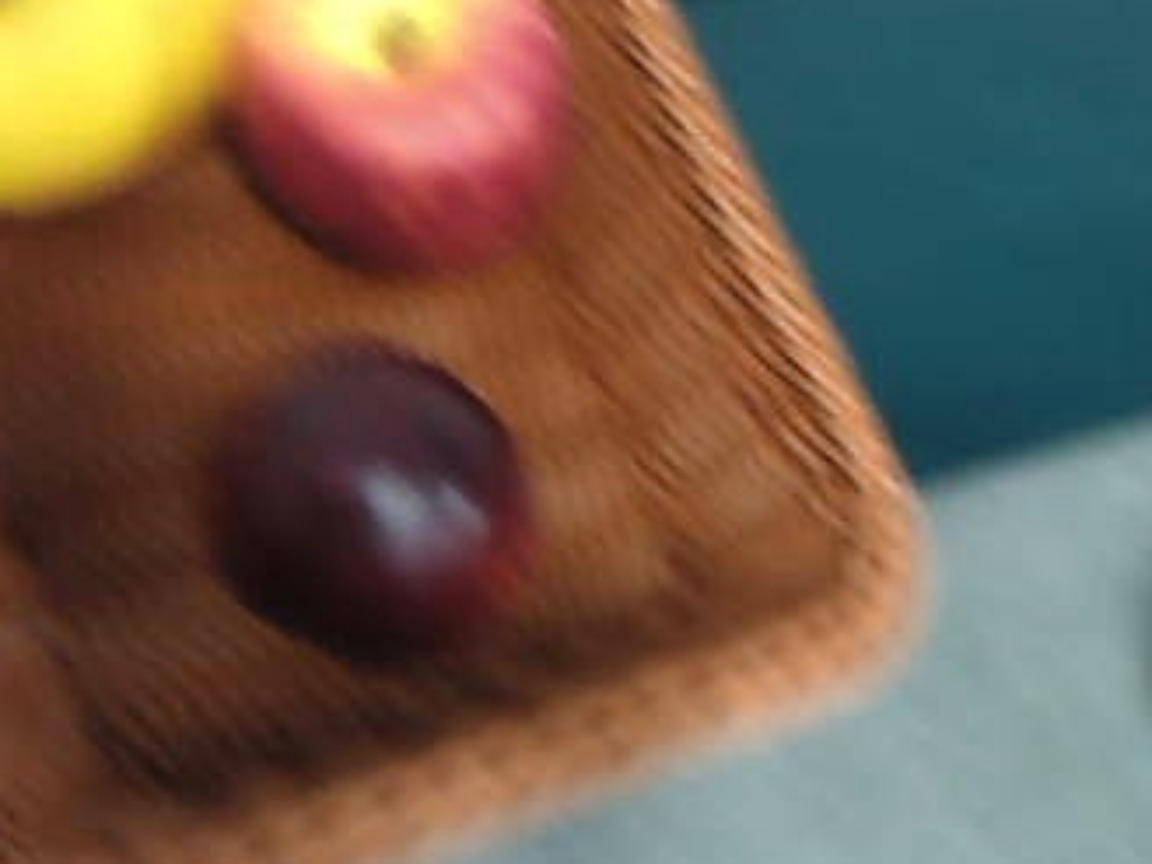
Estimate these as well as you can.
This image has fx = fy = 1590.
Prompt: Would the dark maroon plum survive a crop that discards the right half of the image?
Response: Yes.

Prompt: If someone at the camera is told to take the leftmost of the two, which do they pick, the dark maroon plum or the yellow banana?
Response: The yellow banana.

Prompt: If the image were spun half a turn in its own plane, would the yellow banana lie to the left or right of the red apple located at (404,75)?
Response: Right.

Prompt: Suppose the wicker basket located at (99,760) moved straight down the image without any sideways drift. Would it end up in the left half of the frame?
Response: Yes.

